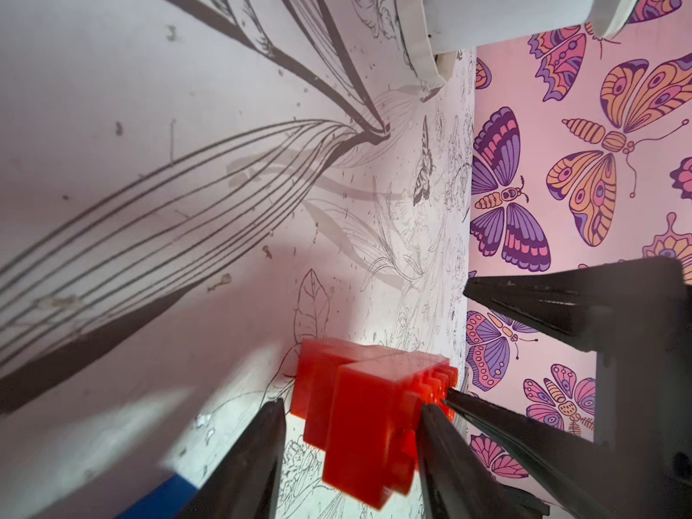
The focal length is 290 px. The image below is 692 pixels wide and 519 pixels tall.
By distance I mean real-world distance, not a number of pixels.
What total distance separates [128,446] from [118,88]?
0.278 ft

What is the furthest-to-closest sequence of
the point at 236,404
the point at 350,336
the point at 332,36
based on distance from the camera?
the point at 350,336 → the point at 332,36 → the point at 236,404

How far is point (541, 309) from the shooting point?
0.154 meters

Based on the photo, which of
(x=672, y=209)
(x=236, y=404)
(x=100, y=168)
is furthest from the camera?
(x=672, y=209)

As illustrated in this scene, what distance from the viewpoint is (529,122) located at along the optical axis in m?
0.581

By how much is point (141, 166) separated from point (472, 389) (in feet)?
2.679

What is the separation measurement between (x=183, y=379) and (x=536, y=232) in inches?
27.25

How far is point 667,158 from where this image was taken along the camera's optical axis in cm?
49.2

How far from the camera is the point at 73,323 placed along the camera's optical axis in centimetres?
6.7

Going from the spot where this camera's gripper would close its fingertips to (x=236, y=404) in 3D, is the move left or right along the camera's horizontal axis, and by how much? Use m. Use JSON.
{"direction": "left", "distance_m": 0.042}

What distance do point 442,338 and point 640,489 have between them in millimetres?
342

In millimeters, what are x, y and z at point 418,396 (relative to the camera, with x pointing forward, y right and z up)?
(90, 22, -40)

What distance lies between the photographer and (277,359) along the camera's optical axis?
0.125 m

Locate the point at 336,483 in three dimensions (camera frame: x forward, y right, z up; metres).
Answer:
(0.084, -0.003, -0.060)

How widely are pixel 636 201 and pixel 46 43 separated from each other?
756 millimetres

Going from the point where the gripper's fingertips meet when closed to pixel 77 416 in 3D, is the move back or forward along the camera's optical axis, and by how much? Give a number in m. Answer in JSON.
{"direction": "back", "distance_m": 0.028}

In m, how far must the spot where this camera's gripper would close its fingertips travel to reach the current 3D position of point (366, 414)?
0.013

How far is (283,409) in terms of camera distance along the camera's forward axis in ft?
0.308

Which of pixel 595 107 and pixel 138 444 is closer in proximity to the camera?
pixel 138 444

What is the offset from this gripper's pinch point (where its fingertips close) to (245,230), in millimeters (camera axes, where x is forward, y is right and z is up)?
(10, -39, 59)

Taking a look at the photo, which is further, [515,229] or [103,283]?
[515,229]

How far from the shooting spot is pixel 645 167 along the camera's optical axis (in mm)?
507

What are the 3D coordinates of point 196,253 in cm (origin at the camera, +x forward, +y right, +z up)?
(9.1, -4.6, 0.2)

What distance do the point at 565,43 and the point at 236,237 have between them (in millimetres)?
732

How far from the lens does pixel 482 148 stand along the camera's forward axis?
0.630 m

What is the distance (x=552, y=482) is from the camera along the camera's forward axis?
0.122 metres
